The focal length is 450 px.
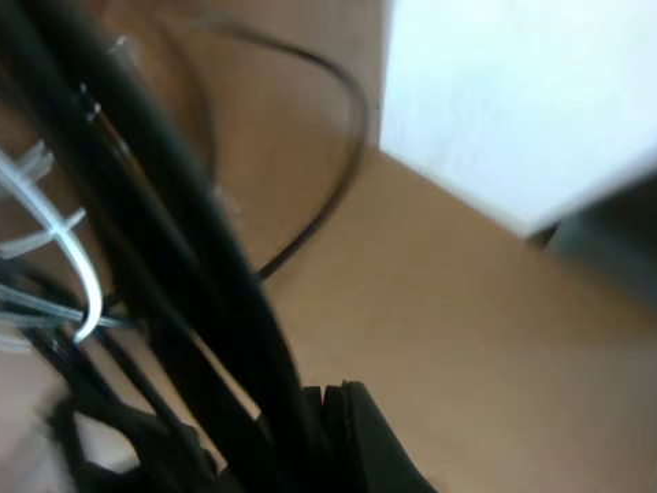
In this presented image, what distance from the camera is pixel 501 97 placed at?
0.59 meters

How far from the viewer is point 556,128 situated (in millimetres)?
592

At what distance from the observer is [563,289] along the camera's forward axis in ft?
2.79

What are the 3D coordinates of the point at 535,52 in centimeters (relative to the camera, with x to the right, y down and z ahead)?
(22.7, -21.3, 48.7)

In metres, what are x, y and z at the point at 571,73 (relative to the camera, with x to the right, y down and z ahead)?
(0.267, -0.190, 0.487)

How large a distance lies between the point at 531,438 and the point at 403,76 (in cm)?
68.4

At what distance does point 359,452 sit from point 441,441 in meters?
0.88

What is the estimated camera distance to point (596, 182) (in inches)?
27.01

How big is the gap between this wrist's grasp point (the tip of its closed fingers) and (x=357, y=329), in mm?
816

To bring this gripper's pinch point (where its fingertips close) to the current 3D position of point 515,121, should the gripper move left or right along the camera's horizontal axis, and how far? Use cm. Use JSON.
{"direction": "right", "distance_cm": 26.5}

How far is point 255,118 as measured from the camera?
1.345 ft

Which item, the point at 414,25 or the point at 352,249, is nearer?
the point at 414,25

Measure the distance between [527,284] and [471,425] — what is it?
290 millimetres

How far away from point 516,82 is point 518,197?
1.091 feet

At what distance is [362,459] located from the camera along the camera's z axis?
0.06 m

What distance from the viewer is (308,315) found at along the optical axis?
0.92 metres

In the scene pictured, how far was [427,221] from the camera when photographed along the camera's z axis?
2.985ft

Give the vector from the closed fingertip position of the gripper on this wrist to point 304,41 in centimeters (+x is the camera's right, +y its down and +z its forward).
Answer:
(-2.1, -22.7, 32.4)

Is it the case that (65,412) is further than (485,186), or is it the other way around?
(485,186)

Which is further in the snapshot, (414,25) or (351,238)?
(351,238)

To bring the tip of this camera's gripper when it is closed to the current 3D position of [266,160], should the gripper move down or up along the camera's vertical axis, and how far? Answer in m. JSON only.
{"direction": "up", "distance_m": 0.127}

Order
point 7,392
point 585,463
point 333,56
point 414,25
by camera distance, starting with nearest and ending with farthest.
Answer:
point 7,392 → point 333,56 → point 414,25 → point 585,463

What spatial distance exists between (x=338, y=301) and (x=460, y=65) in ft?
1.66

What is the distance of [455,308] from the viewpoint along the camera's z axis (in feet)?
2.87

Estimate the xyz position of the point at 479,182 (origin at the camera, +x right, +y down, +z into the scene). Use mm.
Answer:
(297, -125, 875)

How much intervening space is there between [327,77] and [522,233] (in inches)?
21.86

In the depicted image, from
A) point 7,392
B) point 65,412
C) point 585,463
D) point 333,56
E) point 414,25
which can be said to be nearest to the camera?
point 65,412
